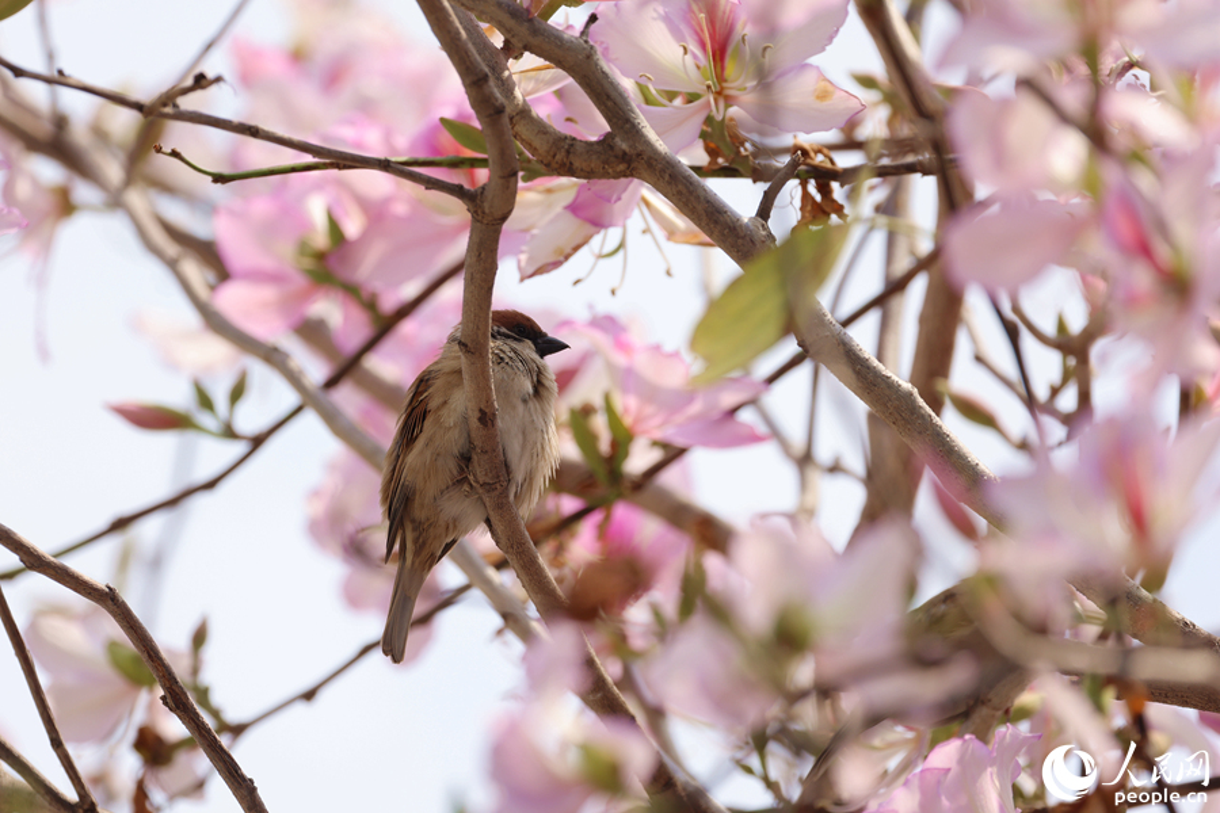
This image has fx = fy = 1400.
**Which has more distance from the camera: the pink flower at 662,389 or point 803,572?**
The pink flower at 662,389

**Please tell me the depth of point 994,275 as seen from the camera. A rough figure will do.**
27cm

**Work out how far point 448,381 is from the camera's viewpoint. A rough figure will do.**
63cm

